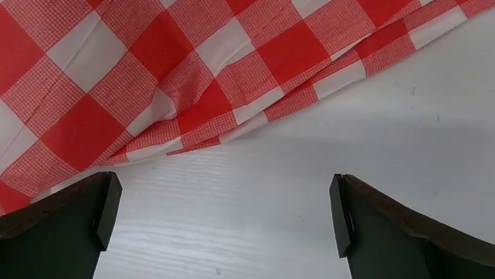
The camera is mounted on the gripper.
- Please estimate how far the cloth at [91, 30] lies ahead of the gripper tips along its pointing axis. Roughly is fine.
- about 8 centimetres
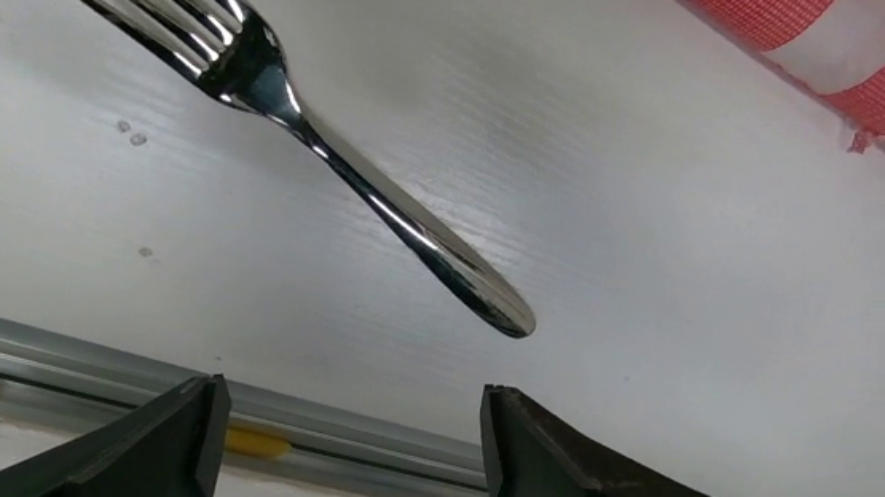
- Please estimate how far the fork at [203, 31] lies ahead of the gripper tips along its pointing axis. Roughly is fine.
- about 8 centimetres
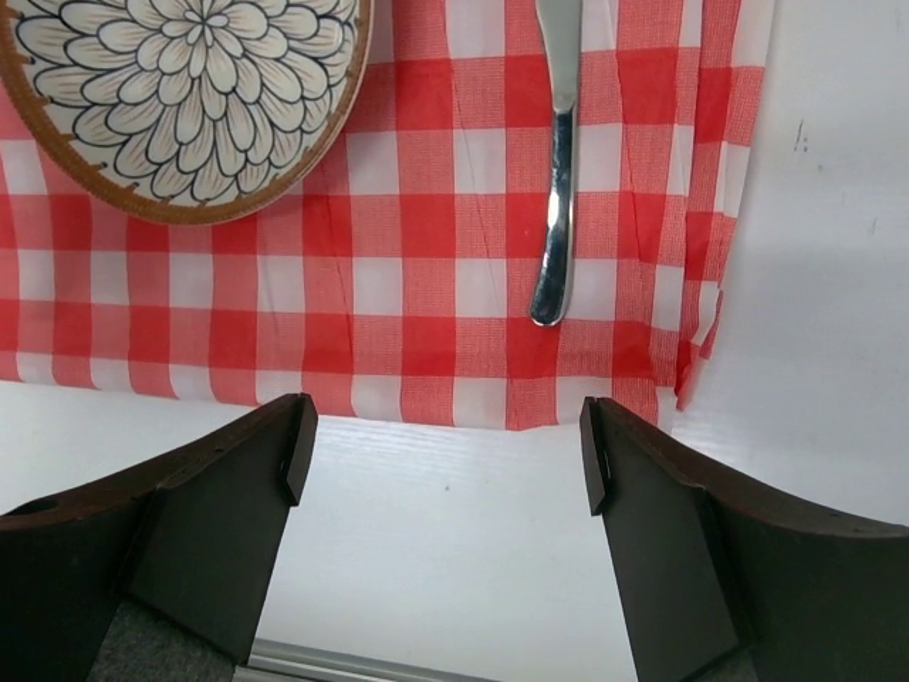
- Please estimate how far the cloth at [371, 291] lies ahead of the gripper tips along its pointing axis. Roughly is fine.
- about 13 centimetres
